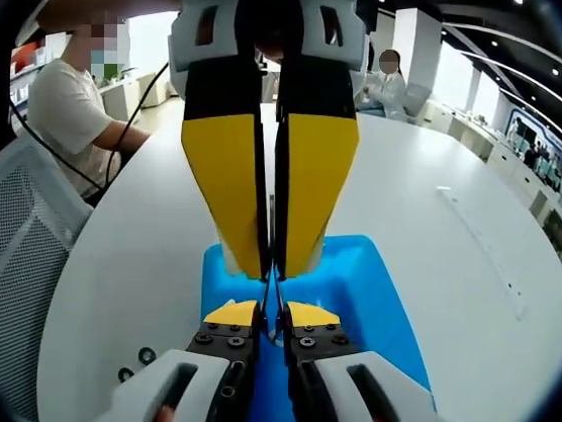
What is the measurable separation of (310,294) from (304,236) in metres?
0.129

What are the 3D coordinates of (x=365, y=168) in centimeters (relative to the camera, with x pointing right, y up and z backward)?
(14.7, 7.3, -34.7)

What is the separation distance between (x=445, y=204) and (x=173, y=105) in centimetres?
403.0

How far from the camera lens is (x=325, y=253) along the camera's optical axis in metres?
0.152

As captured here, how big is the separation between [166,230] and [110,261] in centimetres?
7.4

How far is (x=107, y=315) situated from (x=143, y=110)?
4.261 meters

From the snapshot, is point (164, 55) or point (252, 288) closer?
point (252, 288)

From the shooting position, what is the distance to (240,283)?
6.17 inches

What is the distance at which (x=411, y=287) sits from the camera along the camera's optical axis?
178 mm

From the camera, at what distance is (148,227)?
0.678 ft

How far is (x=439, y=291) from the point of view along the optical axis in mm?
172

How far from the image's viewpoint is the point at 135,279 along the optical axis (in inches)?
6.20

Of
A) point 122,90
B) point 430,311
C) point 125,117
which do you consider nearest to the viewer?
point 430,311

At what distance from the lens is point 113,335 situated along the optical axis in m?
0.113

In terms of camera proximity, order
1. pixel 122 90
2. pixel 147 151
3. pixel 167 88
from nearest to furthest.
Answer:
pixel 147 151 → pixel 122 90 → pixel 167 88

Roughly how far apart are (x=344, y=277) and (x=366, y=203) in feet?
0.445

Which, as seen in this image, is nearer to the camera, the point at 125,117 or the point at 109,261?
the point at 109,261

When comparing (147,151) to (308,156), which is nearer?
(308,156)

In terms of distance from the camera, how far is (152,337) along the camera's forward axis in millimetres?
123

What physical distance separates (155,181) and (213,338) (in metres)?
0.272

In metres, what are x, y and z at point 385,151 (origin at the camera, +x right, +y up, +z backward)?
(0.233, 0.131, -0.423)

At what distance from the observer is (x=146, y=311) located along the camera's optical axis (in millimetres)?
138

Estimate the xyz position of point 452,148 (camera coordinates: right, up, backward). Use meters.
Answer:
(0.635, 0.225, -0.578)
